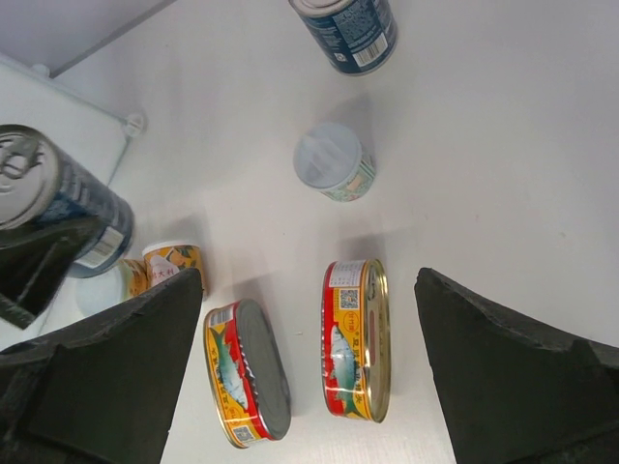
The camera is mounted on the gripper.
<question>From which side should air be blown at the pale-lidded can at 45,188 to move it away from the photo's middle, left or right?</question>
<answer>right</answer>
<question>If the robot visits the tall blue can at 355,31 first and then the pale-lidded can at 45,188, which way does it travel between them, left or right?</question>
<answer>left</answer>
<question>Reading the image line by line, starting at the top like a page of text, which of the pale-lidded can at 45,188 or the tall blue can at 355,31 comes later?</question>
<answer>the pale-lidded can</answer>
<question>If the camera faces along -z, as in OpenGL, which would have the larger z coordinate, the tall blue can at 355,31 or the pale-lidded can at 45,188?</question>
<answer>the pale-lidded can</answer>
